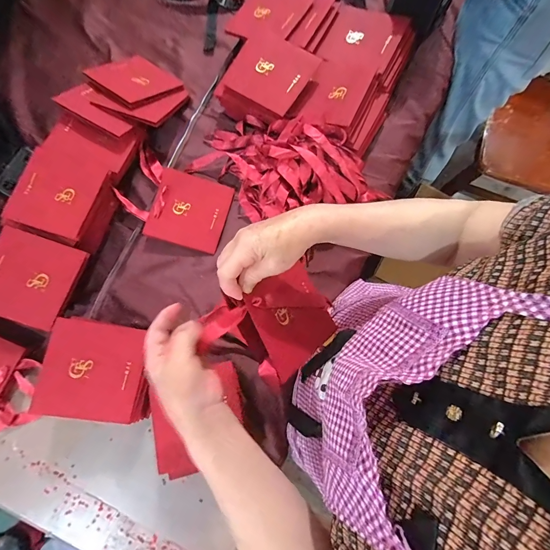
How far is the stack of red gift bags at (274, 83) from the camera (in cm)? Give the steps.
Opposite edges: (287, 41), (237, 120)
Actual span ≈ 19.0 cm
Span in pixels = √((287 - 237)² + (120 - 41)²) = 93 px
Focal length ≈ 310 px
Depth = focal length · actual span / span in pixels = 310 · 19.0 / 93 = 63.3 cm
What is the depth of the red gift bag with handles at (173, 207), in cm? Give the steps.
Opposite edges: (112, 189), (219, 240)
Actual span ≈ 23.1 cm
Span in pixels = √((219 - 112)² + (240 - 189)²) = 119 px
Depth = focal length · actual span / span in pixels = 310 · 23.1 / 119 = 60.2 cm
